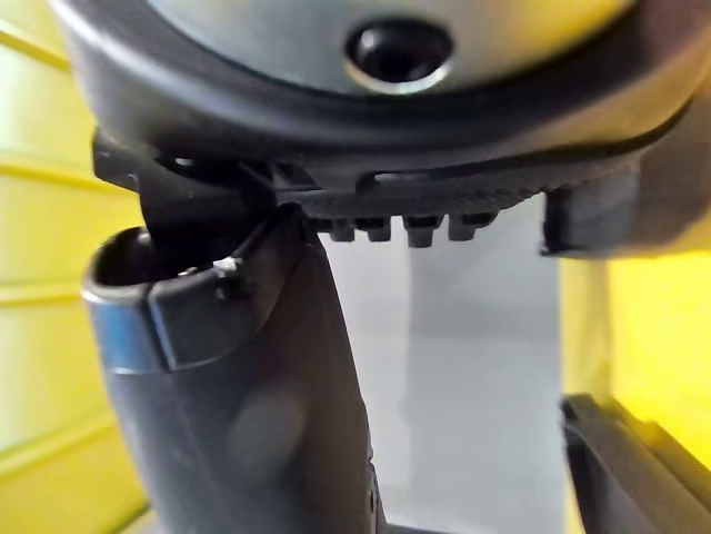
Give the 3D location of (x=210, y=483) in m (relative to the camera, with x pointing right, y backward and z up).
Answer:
(-0.032, -0.070, -0.044)

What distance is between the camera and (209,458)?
6.8 cm

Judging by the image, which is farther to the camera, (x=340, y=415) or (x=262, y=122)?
(x=340, y=415)

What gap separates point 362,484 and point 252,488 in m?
0.03

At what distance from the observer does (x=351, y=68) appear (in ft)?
0.16

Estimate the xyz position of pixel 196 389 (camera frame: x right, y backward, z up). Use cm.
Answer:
(-3.0, -6.0, -2.1)

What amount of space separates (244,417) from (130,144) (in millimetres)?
55

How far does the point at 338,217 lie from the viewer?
0.320ft

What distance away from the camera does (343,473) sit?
79 mm

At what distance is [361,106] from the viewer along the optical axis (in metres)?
0.05

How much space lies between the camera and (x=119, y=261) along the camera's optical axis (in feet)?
0.21

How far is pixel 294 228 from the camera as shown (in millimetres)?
75

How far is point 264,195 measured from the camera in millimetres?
71

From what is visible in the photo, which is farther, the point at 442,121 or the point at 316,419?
the point at 316,419

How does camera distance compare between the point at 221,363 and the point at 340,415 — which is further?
the point at 340,415

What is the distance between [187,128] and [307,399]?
55 millimetres

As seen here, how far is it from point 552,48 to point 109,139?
0.256 feet

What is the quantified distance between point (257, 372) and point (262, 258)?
20 millimetres

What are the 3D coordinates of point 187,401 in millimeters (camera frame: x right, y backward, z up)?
(-32, -62, -24)

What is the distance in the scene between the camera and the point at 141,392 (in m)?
0.06
